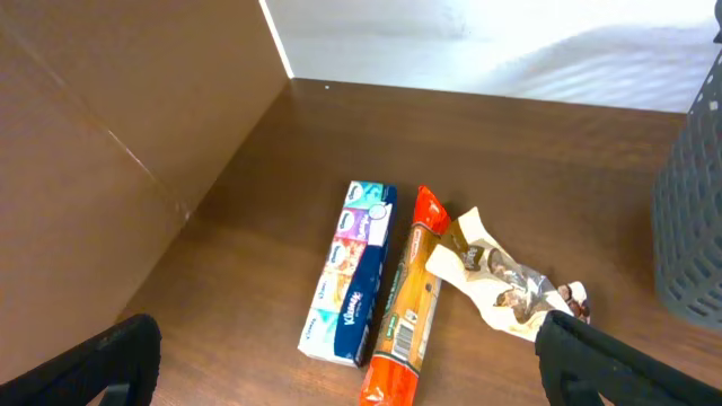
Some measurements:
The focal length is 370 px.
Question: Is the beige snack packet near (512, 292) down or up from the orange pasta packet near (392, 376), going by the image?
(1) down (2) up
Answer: 2

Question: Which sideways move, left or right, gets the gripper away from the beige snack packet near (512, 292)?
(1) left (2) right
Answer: 1

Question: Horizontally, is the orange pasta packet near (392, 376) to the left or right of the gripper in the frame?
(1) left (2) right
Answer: 2

